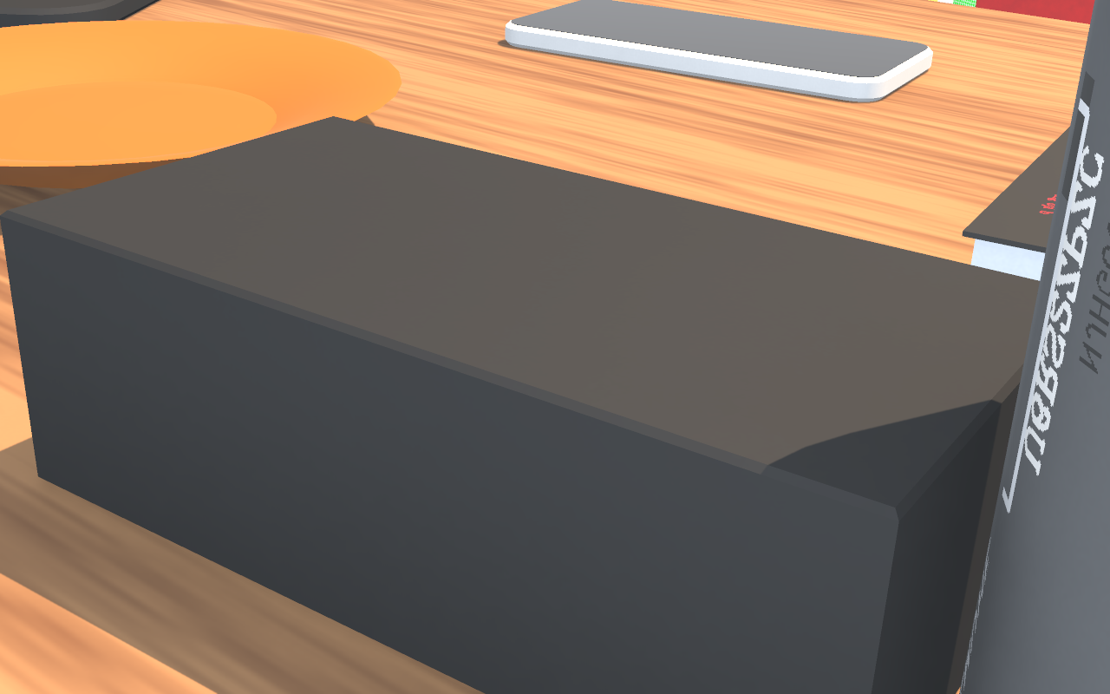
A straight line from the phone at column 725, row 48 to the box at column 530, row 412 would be 35.3 cm long.
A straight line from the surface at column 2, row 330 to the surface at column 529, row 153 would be 16.3 cm long.
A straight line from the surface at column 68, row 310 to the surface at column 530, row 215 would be 6.6 cm long.
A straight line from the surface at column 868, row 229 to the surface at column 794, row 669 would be 20.8 cm long.
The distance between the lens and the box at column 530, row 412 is 14.5 cm.
